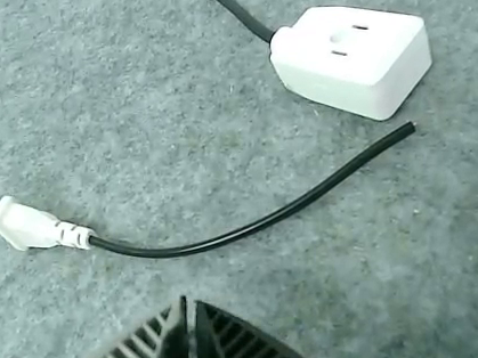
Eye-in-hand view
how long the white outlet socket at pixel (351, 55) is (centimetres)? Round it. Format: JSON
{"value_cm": 5}
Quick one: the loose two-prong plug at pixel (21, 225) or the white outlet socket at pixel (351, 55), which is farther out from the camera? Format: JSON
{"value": "loose two-prong plug"}
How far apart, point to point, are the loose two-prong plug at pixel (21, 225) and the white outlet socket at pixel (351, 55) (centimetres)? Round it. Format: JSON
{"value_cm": 14}
